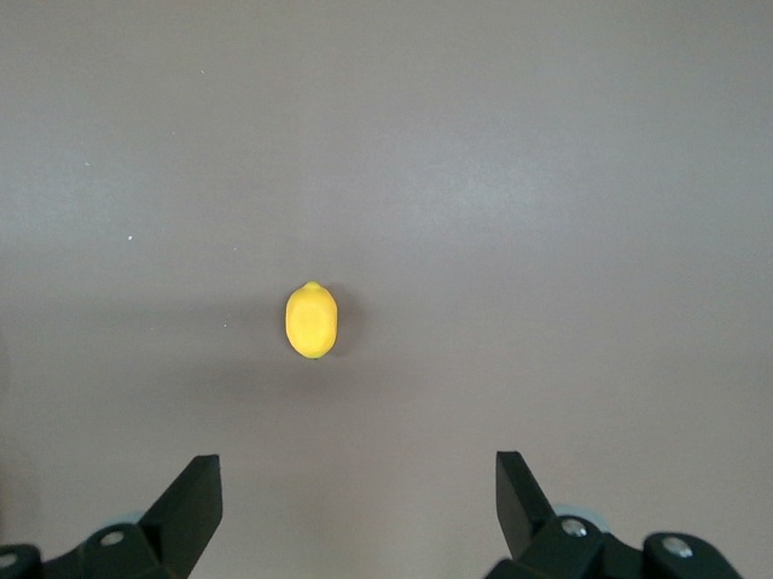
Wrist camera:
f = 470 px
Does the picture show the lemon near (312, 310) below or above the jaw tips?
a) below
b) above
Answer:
b) above
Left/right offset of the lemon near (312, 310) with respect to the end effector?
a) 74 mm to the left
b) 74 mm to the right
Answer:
a) 74 mm to the left
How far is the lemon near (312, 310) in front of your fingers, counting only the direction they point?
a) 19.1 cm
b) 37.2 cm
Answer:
b) 37.2 cm
